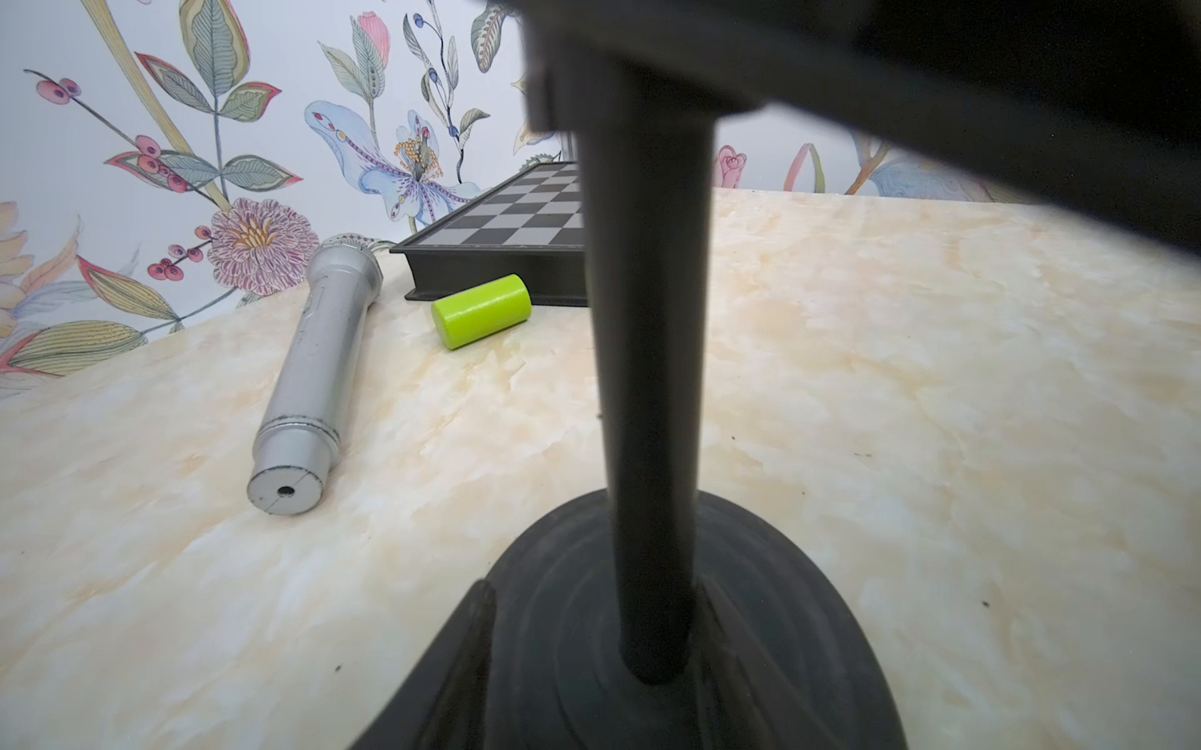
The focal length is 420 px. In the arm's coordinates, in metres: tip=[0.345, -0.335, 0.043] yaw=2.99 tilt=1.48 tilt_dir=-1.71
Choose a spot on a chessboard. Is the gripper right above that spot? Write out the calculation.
Chessboard: pixel (519, 230)
Going straight down, the gripper lands at: (607, 687)
Offset right in the image ≈ -0.060 m
Offset up in the image ≈ 0.280 m
Image right, in the arm's axes = (cos(yaw), sin(yaw)) = (cos(2.99), sin(2.99)) = (-0.989, 0.151)
Image up, in the arm's axes = (-sin(yaw), cos(yaw)) = (-0.151, -0.989)
Move = offset right × image right + offset up × image up = -0.060 × (-0.989, 0.151) + 0.280 × (-0.151, -0.989) = (0.017, -0.286) m
Goal = tip + move = (0.345, -0.335) + (0.017, -0.286) = (0.362, -0.621) m
Distance to move = √(0.017² + (-0.286)²) = 0.287 m
Lined up (within 0.02 m)? 0.287 ≥ 0.02, so no
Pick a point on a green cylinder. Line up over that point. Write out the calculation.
Green cylinder: pixel (485, 308)
Going straight down, the gripper lands at: (607, 687)
Offset right in the image ≈ -0.070 m
Offset up in the image ≈ 0.186 m
Image right, in the arm's axes = (cos(yaw), sin(yaw)) = (cos(2.99), sin(2.99)) = (-0.989, 0.151)
Image up, in the arm's axes = (-sin(yaw), cos(yaw)) = (-0.151, -0.989)
Move = offset right × image right + offset up × image up = -0.070 × (-0.989, 0.151) + 0.186 × (-0.151, -0.989) = (0.041, -0.195) m
Goal = tip + move = (0.345, -0.335) + (0.041, -0.195) = (0.386, -0.530) m
Distance to move = √(0.041² + (-0.195)²) = 0.199 m
Already lined up (within 0.02 m)? 0.199 ≥ 0.02, so no
